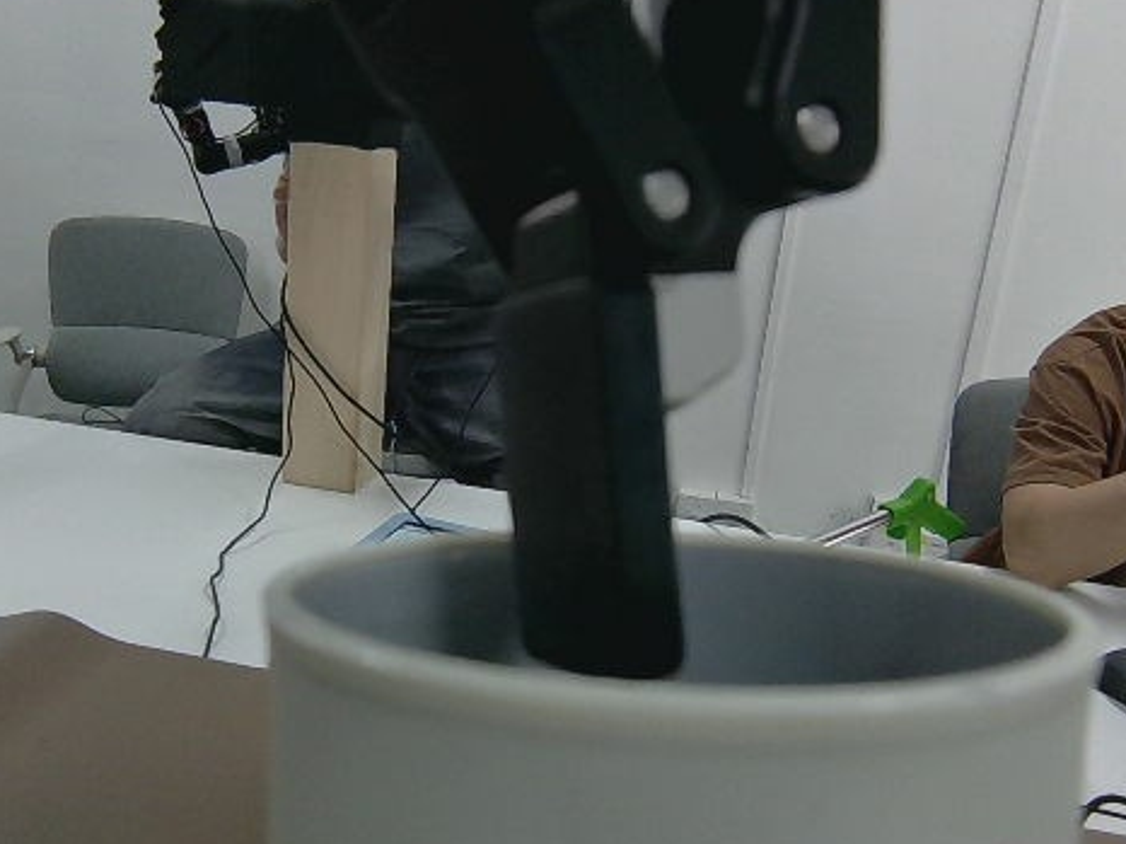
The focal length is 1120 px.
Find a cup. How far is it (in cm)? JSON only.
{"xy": [803, 842], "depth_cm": 8.6}
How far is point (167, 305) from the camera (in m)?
2.541
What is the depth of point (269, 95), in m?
1.217
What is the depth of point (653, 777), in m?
0.084
